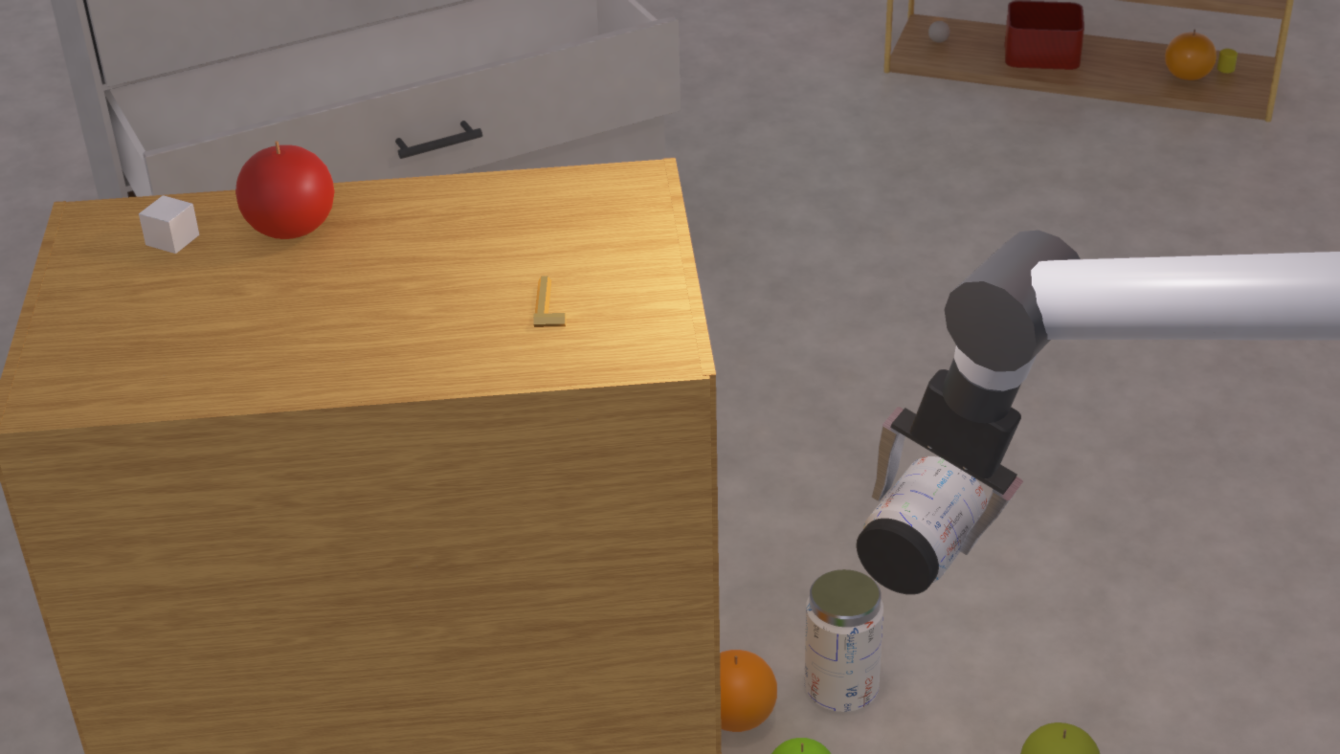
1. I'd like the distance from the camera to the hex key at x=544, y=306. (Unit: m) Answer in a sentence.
The scene depth at the hex key at x=544, y=306 is 1.40 m.
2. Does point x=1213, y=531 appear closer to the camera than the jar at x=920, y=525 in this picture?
Nope
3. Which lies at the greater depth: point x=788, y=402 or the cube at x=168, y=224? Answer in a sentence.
Between point x=788, y=402 and the cube at x=168, y=224, the greater distance from the camera belongs to point x=788, y=402.
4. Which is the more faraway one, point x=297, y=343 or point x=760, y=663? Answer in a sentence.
Seen from the camera, of point x=297, y=343 and point x=760, y=663 the further one is point x=760, y=663.
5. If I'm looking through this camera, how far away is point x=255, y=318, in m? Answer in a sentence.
In camera coordinates, point x=255, y=318 has a depth of 1.41 m.
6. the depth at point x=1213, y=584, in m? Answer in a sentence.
Point x=1213, y=584 is at a depth of 2.12 m.
